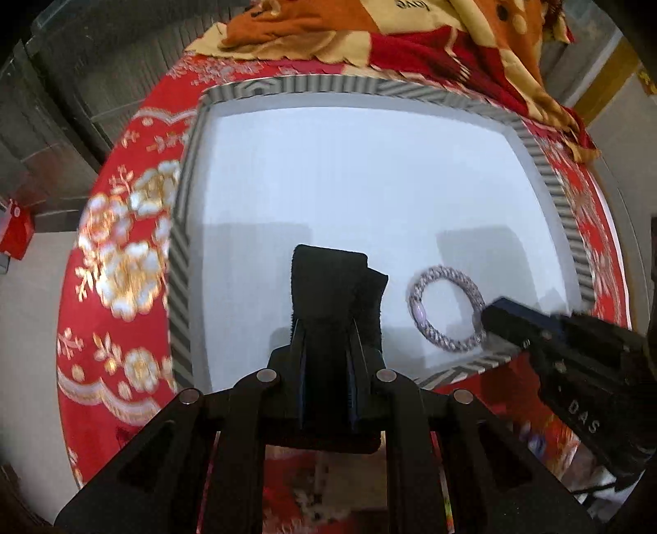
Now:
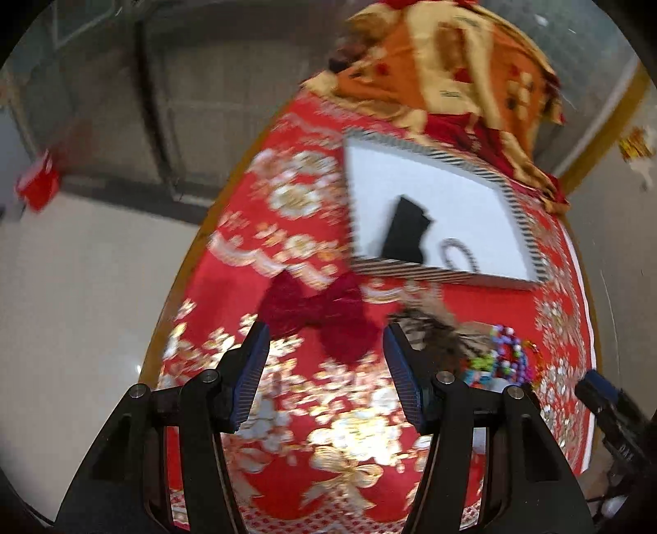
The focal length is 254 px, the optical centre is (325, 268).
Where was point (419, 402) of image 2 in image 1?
on the gripper
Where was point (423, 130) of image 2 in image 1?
[367, 60]
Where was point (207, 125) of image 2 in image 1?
hidden
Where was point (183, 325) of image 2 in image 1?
[79, 469]
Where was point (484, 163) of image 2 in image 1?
[479, 96]
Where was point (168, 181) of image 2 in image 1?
hidden
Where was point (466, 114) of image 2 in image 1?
[440, 29]
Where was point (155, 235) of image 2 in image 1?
hidden
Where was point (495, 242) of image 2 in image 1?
[518, 250]
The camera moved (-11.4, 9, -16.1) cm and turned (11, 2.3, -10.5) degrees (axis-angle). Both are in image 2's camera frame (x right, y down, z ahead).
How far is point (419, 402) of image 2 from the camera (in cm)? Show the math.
In image 1: it moves with the camera, so can't triangulate
Estimated depth: about 7.0 cm
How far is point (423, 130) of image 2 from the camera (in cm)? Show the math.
In image 1: (367, 60)
Lens distortion: too large to triangulate
Estimated depth: about 43.4 cm
